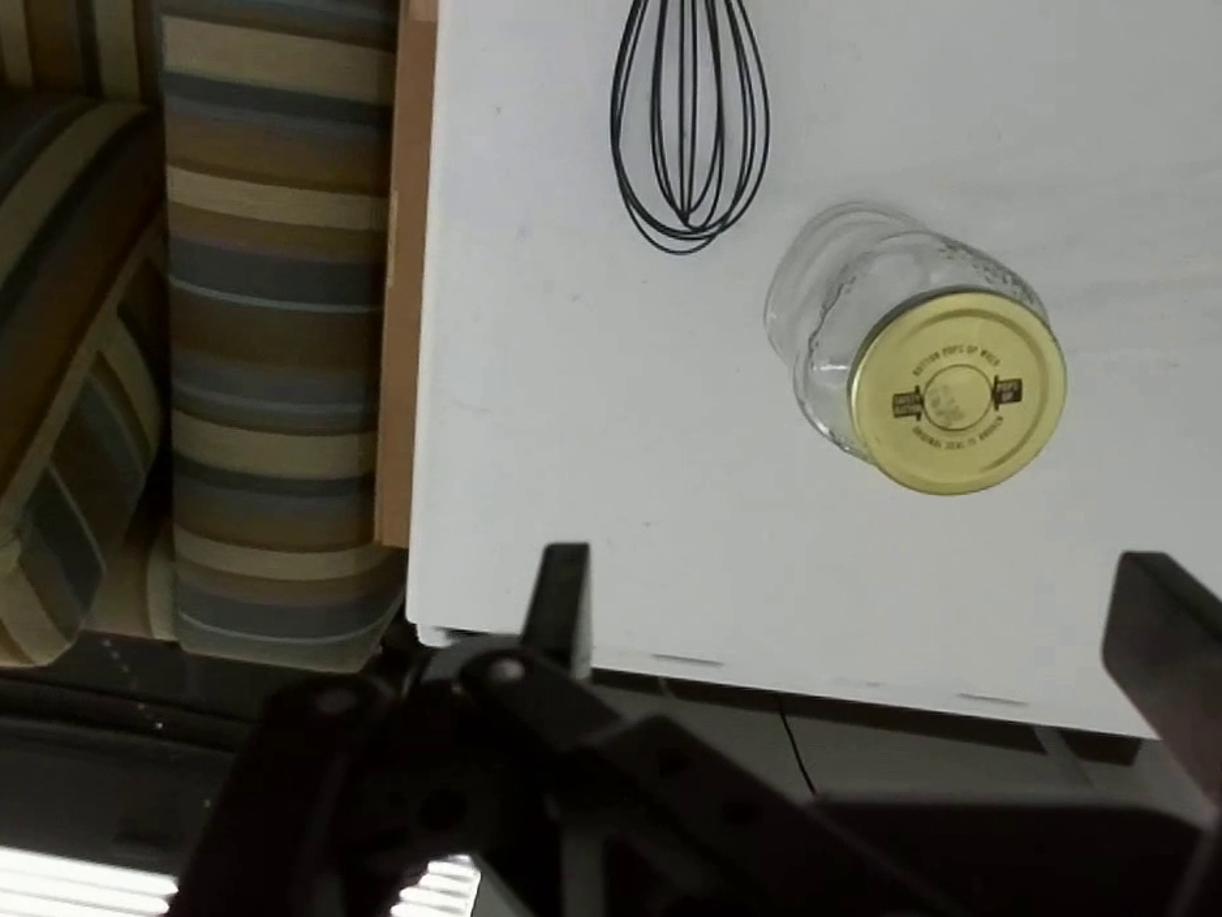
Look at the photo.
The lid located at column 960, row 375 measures 6.7 centimetres across.
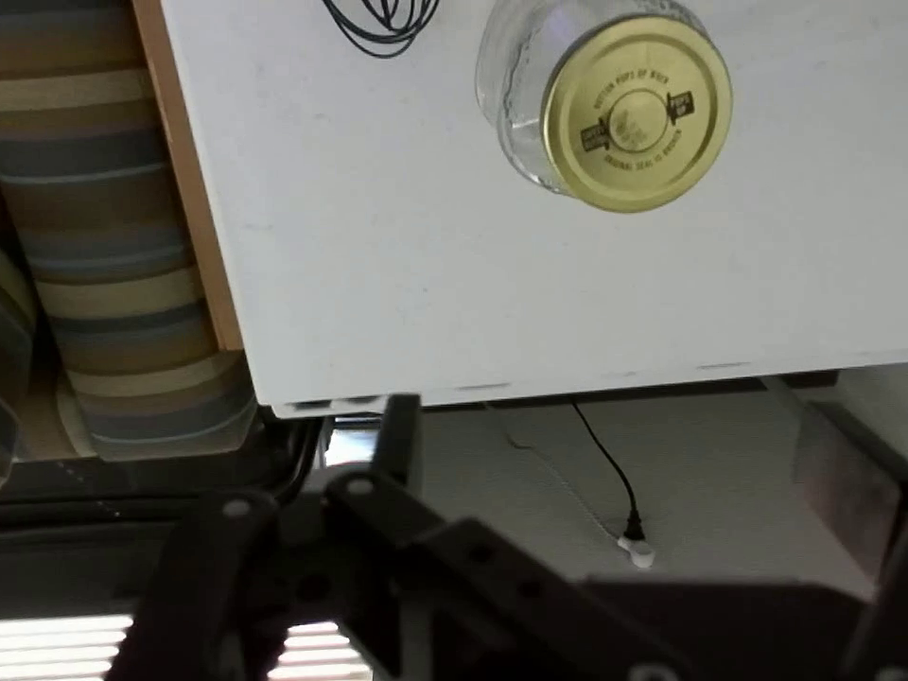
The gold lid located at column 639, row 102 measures 6.7 centimetres across.
